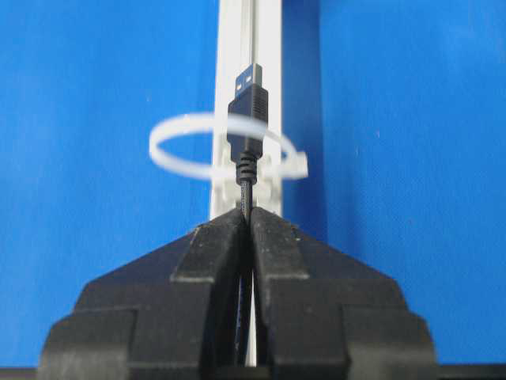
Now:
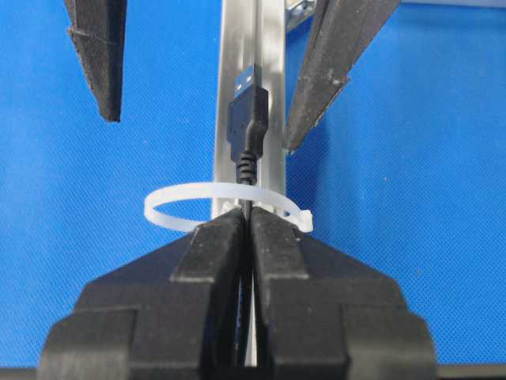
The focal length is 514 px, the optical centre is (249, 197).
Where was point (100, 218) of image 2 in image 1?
[101, 174]
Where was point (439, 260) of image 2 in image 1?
[432, 210]
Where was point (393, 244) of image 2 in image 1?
[387, 195]
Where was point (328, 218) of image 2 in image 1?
[323, 171]
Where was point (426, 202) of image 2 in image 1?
[419, 155]
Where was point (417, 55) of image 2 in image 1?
[410, 15]
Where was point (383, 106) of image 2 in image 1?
[377, 64]
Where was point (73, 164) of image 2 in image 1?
[74, 123]
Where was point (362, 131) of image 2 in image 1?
[356, 89]
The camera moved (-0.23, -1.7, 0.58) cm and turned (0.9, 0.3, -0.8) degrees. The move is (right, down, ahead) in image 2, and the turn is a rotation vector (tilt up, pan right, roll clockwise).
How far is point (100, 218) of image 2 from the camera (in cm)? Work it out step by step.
Match in image 1: (101, 174)
Lens distortion: small
With the camera's turn undone = (101, 174) rotated by (-0.9, -0.3, 0.8) degrees = (98, 180)
Parallax in y = 180 - 218 = -38 px
Pixels from centre = 180 - 197 = -17 px
Depth = (focal length × move down - pixels from centre × move ahead) / parallax = (514 × (-1.7) - (-17) × 0.58) / (-38) = (-873.8 - (-9.86)) / (-38) = -863.94 / (-38) = 22.7 cm
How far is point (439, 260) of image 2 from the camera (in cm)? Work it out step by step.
Match in image 1: (432, 210)
Lens distortion: small
With the camera's turn undone = (432, 210) rotated by (-0.9, -0.3, 0.8) degrees = (429, 221)
Parallax in y = 221 - 260 = -39 px
Pixels from centre = 221 - 197 = 24 px
Depth = (focal length × move down - pixels from centre × move ahead) / parallax = (514 × (-1.7) - 24 × 0.58) / (-39) = (-873.8 - 13.92) / (-39) = -887.72 / (-39) = 22.8 cm
